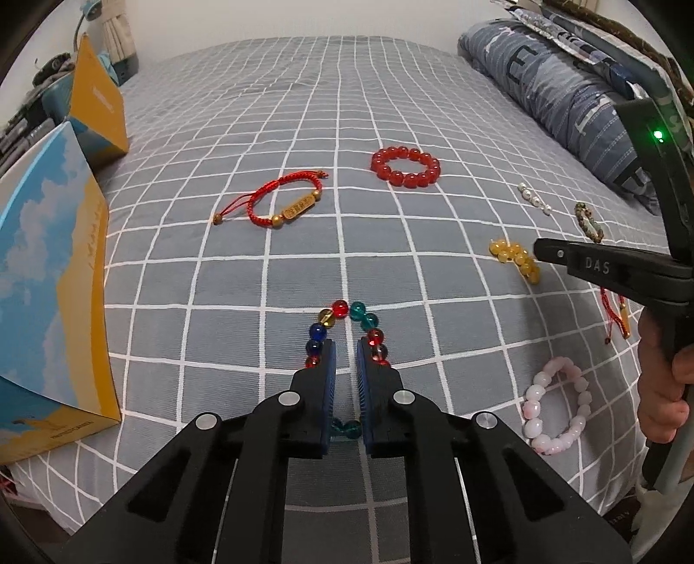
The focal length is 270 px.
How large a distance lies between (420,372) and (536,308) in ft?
0.375

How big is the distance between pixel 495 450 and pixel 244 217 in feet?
0.668

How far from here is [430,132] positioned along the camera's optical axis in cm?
32.4

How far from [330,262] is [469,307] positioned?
9.7 cm

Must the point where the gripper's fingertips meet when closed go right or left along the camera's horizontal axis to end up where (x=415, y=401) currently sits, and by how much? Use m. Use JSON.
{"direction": "right", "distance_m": 0.021}

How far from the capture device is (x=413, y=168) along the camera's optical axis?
0.832ft

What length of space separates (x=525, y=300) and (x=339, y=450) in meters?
0.167

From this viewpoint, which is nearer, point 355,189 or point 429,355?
point 429,355

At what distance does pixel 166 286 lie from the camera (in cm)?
15.6

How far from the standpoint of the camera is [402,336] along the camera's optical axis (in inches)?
5.94

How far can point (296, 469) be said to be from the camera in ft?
0.345

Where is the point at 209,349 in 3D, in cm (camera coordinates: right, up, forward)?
(-7.9, -3.7, 13.7)

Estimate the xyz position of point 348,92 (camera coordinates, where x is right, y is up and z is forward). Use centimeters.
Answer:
(0.5, 37.5, 42.2)

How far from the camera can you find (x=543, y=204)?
24.0cm

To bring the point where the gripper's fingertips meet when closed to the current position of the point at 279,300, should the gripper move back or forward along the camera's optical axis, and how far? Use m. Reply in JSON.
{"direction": "forward", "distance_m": 0.027}

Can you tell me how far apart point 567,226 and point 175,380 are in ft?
1.315

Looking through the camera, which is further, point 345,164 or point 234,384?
point 345,164

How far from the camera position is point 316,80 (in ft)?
1.539

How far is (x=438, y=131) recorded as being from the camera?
0.333 metres

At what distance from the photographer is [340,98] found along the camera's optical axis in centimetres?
39.2

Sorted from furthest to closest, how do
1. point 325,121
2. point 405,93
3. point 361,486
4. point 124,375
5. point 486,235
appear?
point 405,93
point 325,121
point 486,235
point 124,375
point 361,486

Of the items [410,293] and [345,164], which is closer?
[410,293]

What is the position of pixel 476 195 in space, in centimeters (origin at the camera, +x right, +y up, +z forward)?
(13.1, 9.0, 23.4)

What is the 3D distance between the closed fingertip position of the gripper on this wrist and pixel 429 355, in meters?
0.052

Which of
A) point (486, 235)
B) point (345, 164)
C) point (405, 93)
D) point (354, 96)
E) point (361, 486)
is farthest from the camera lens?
point (405, 93)

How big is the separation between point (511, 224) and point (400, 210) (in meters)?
0.115

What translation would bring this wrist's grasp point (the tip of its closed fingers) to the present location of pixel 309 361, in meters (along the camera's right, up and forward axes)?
(-0.019, -0.006, 0.007)
